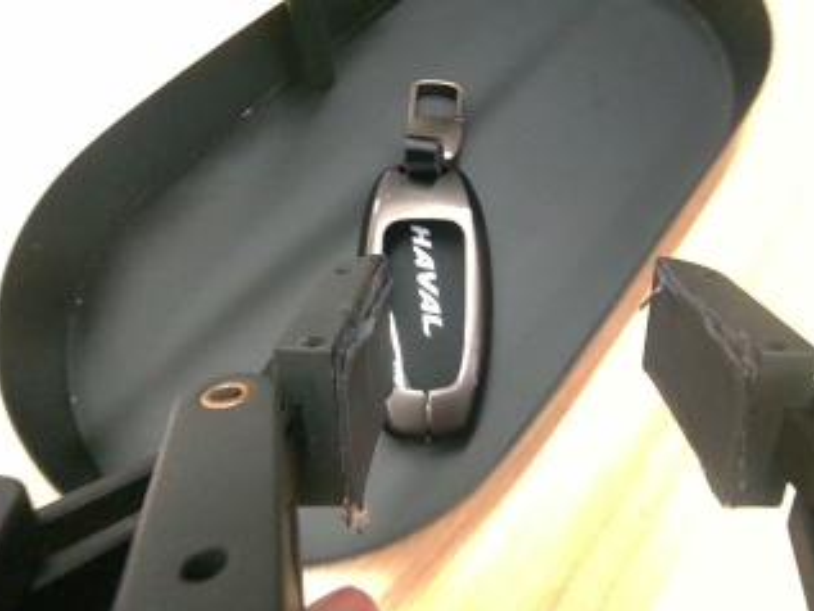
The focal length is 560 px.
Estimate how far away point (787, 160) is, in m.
0.223
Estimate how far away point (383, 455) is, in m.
0.163
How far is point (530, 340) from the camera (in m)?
0.182
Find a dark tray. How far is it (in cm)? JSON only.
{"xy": [196, 219], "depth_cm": 18.9}
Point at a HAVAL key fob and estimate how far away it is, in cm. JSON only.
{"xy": [422, 224], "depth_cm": 17.8}
